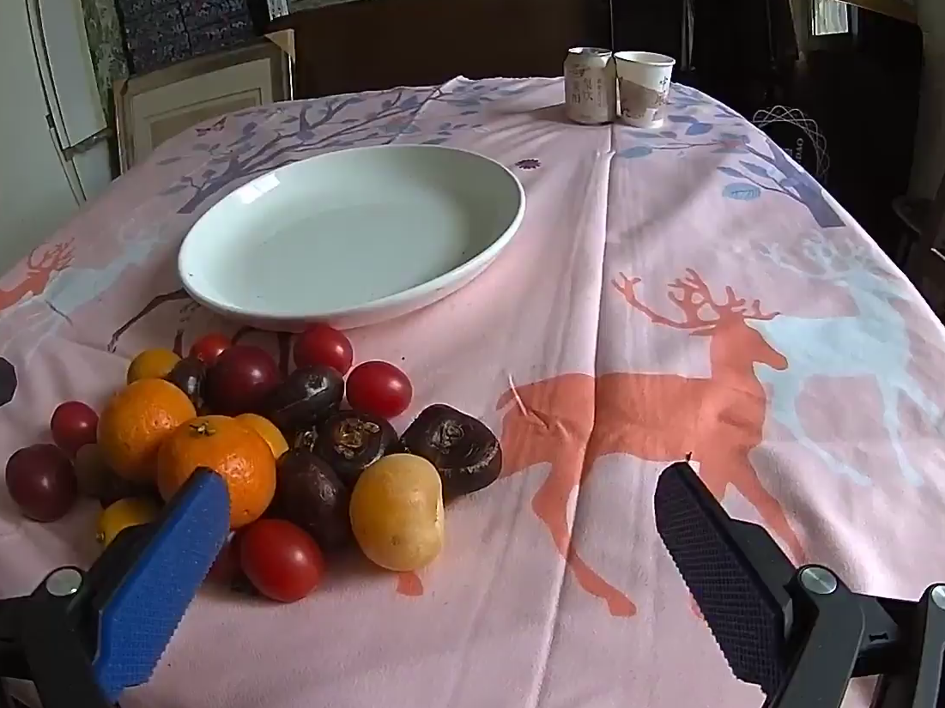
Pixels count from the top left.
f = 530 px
Viewing this photo upside down, on which side of the yellow fruit at <396, 497> does the paper cup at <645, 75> appear: right or left?
[A] right
[B] left
Answer: [B]
Someone faces the lens and wants the yellow fruit at <396, 497>. Starting from the paper cup, which way should they reach, their left or right?
[A] left
[B] right
Answer: [B]
Suppose the yellow fruit at <396, 497> and the paper cup traded spots. Would the yellow fruit at <396, 497> then be nearer the camera than the paper cup?
[A] yes
[B] no
Answer: [B]
If the image is covered over from the bottom upward, is the paper cup hidden before the yellow fruit at <396, 497>?
[A] yes
[B] no
Answer: [B]
